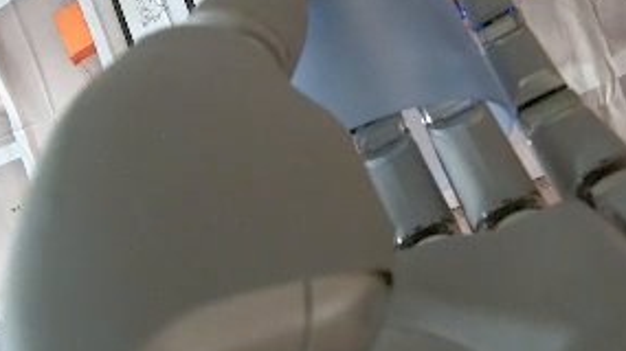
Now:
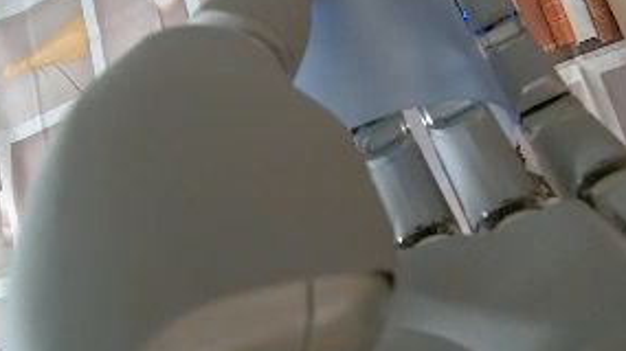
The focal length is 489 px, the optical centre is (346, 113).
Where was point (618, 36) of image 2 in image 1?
out of view
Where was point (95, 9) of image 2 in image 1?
out of view
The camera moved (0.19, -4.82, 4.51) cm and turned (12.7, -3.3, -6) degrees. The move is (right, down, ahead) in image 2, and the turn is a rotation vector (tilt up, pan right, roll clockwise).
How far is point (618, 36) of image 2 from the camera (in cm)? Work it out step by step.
Same point in image 1: out of view, so can't triangulate
Depth by eye ≈ 41.4 cm
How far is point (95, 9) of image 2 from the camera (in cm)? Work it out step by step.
Same point in image 1: out of view, so can't triangulate
Depth by eye ≈ 59.9 cm
